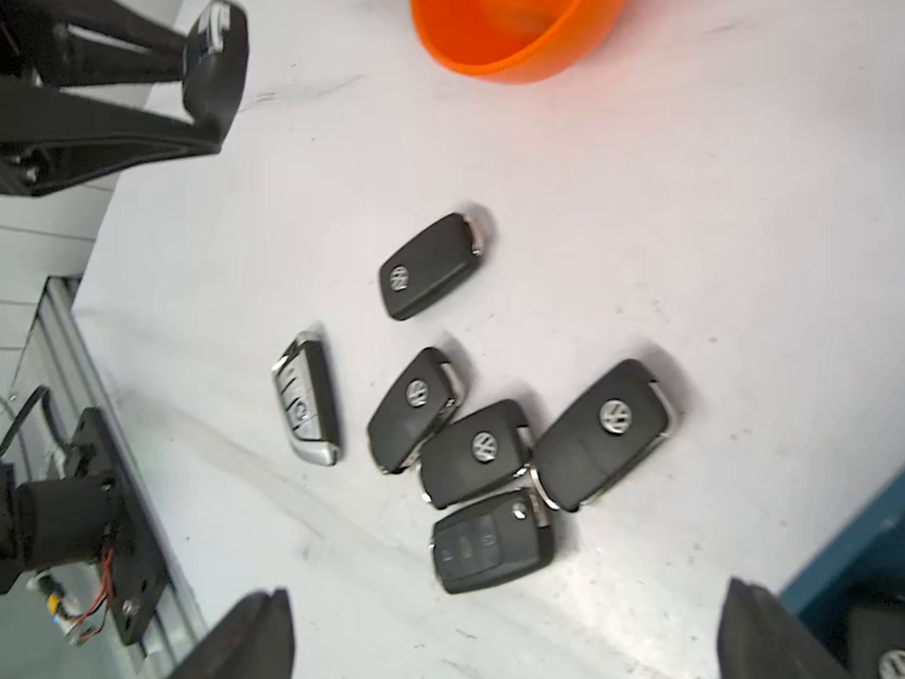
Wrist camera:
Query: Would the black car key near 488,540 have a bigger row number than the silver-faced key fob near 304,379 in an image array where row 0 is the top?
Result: yes
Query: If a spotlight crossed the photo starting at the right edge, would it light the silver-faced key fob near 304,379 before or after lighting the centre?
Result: after
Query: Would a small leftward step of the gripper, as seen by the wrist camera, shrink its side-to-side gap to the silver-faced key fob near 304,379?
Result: yes
